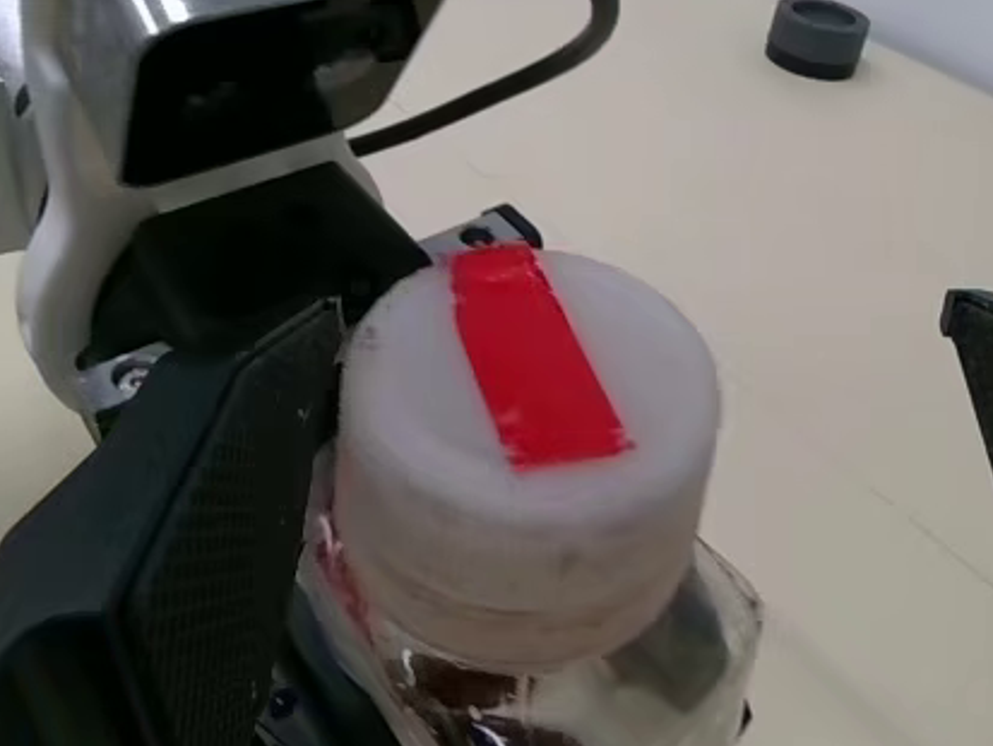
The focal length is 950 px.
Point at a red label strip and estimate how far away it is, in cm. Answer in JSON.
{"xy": [549, 405], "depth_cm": 9.6}
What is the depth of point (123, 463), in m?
0.07
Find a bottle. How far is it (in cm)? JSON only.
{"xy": [510, 583], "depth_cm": 9.2}
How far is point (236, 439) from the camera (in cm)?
7.3
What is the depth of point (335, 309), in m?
0.10
